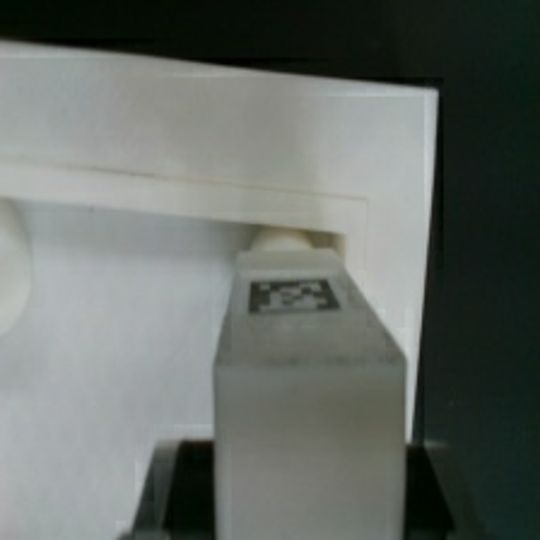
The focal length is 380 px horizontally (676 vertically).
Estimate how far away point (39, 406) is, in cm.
15.8
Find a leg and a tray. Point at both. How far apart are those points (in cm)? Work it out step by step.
Leg: pixel (302, 374), depth ≈ 6.1 cm
Tray: pixel (145, 230), depth ≈ 15.0 cm
Offset across the image ≈ 5.8 cm
Depth offset = 15.0 - 6.1 = 8.9 cm
Total distance = √(offset across the image² + depth offset²) = √(5.8² + 8.9²) = 10.6 cm
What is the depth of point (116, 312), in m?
0.154
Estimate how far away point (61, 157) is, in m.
0.118
